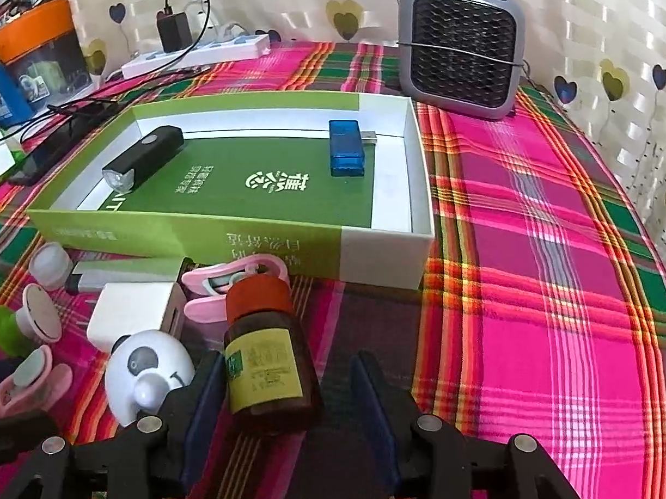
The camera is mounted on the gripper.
| width (the brown bottle) | 2.8 cm |
| camera range to the brown bottle | 9.5 cm |
